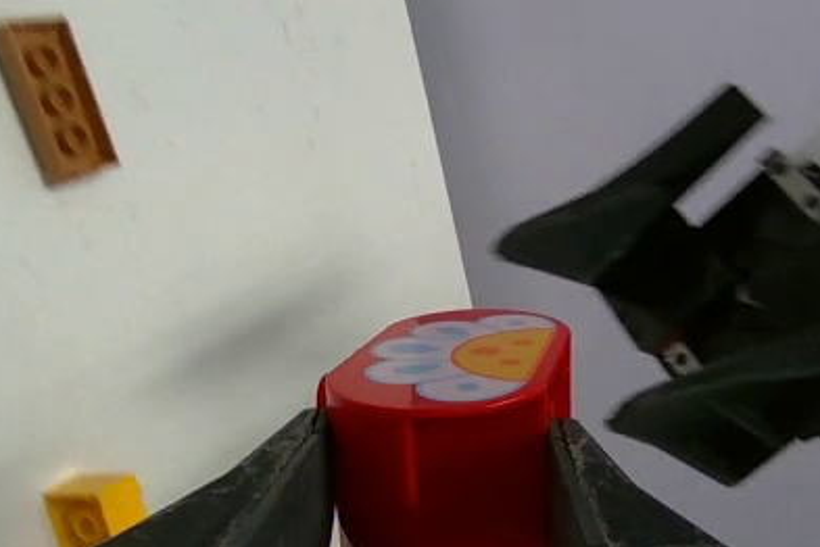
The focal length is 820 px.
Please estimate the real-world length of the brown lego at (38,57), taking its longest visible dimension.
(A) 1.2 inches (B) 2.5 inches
B
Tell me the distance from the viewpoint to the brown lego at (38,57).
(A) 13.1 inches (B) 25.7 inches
A
